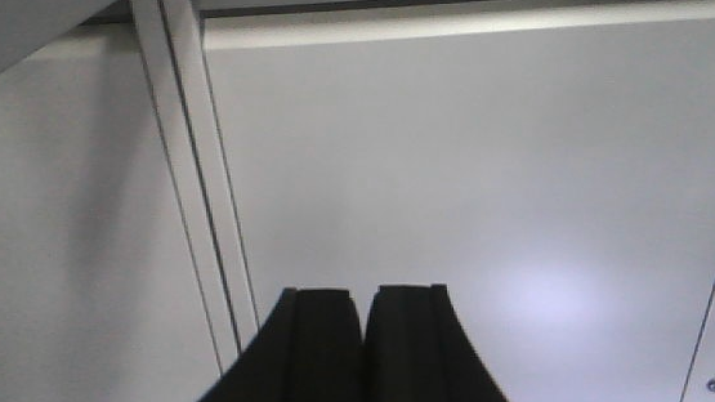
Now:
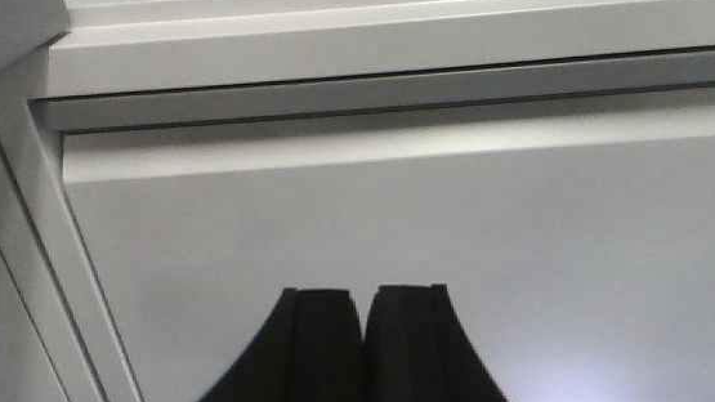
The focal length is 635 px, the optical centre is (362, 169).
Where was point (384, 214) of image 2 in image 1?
[422, 78]
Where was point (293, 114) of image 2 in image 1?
[361, 1]
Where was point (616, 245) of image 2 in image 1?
[588, 106]
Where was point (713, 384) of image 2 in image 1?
[667, 228]
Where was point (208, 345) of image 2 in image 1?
[292, 184]
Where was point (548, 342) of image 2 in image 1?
[540, 187]
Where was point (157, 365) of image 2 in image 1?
[254, 200]
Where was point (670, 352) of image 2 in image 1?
[633, 198]
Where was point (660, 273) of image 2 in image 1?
[622, 130]
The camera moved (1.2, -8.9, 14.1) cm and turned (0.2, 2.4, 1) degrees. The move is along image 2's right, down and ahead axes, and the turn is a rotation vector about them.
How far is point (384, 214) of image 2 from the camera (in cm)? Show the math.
In image 1: (422, 78)
Lens distortion: small
Corrected for the turn = (422, 78) rotated by (-0.2, -2.4, -1) degrees = (394, 80)
Shift in y = 80 - 214 = -134 px
Pixels from centre = 80 - 169 = -89 px
Depth = (focal length · move down - pixels from centre · move ahead) / shift = (635 · (-8.9) - (-89) · 14.1) / (-134) = (-5651.5 - (-1254.9)) / (-134) = -4396.6 / (-134) = 32.8 cm
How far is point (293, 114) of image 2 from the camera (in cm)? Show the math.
In image 1: (361, 1)
Lens distortion: small
Corrected for the turn = (361, 1) rotated by (-0.2, -2.4, -1) degrees = (331, 3)
Shift in y = 3 - 114 = -111 px
Pixels from centre = 3 - 169 = -166 px
Depth = (focal length · move down - pixels from centre · move ahead) / shift = (635 · (-8.9) - (-166) · 14.1) / (-111) = (-5651.5 - (-2340.6)) / (-111) = -3310.9 / (-111) = 29.8 cm
